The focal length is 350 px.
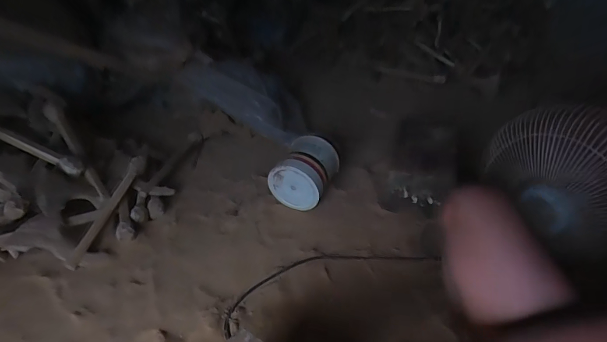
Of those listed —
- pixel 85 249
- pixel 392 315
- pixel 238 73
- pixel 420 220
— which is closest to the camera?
pixel 392 315

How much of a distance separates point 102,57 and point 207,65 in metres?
0.341

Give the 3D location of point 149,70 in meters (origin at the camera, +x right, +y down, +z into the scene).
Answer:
(-0.538, -0.351, 1.223)

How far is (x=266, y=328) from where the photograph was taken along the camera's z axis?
2.708 feet

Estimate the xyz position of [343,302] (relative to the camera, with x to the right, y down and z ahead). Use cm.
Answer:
(9.9, 32.8, 87.5)

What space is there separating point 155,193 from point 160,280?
0.320m

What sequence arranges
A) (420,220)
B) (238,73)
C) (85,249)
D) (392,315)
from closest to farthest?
(392,315) → (85,249) → (420,220) → (238,73)

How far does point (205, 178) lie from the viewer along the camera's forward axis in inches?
47.30

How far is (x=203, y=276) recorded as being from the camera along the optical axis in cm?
92.2

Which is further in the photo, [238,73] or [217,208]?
[238,73]

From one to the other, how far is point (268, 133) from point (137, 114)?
0.497 meters

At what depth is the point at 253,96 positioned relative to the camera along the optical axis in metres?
1.326

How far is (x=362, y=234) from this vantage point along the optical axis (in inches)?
41.64

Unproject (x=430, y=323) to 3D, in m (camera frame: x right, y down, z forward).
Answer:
(0.298, 0.358, 0.823)

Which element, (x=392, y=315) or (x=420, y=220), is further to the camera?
(x=420, y=220)

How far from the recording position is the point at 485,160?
2.307ft

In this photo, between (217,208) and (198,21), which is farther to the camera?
(198,21)

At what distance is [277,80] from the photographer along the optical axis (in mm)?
1416

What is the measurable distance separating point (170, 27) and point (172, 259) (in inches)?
29.79

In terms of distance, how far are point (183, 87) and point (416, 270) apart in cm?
98.5

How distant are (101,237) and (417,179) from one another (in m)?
0.946

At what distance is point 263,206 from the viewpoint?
1148 millimetres

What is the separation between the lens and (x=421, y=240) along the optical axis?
103.7cm
